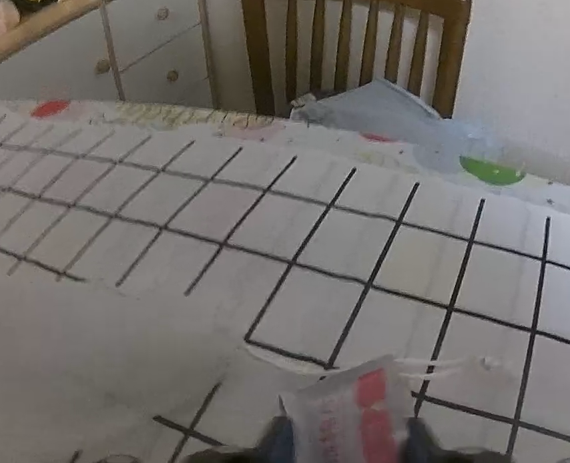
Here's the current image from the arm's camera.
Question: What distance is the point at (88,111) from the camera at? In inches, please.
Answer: 16.2

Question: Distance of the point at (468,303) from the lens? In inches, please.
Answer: 8.3

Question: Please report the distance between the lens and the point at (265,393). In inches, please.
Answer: 7.4

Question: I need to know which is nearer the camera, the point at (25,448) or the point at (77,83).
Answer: point at (25,448)

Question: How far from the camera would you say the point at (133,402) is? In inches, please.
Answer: 7.4

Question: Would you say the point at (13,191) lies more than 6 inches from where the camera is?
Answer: Yes.

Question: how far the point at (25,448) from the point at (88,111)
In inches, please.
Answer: 12.3

